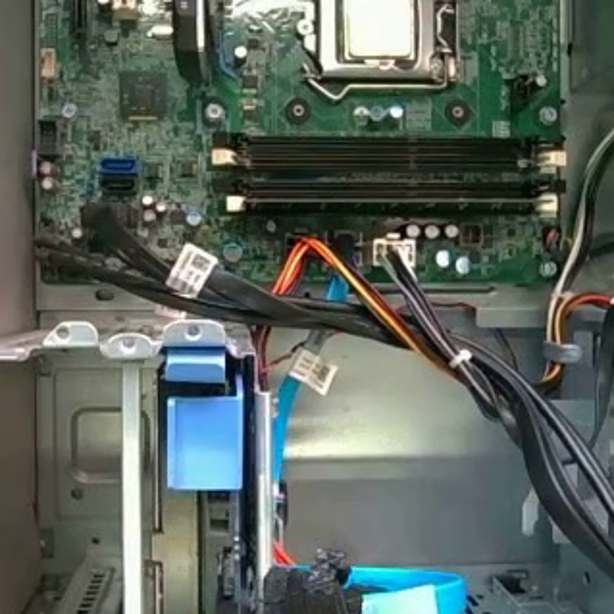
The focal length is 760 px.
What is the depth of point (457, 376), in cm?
30.4
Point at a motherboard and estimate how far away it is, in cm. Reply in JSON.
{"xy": [301, 25], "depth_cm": 35.2}
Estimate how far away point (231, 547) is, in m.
0.22
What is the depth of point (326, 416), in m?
0.38
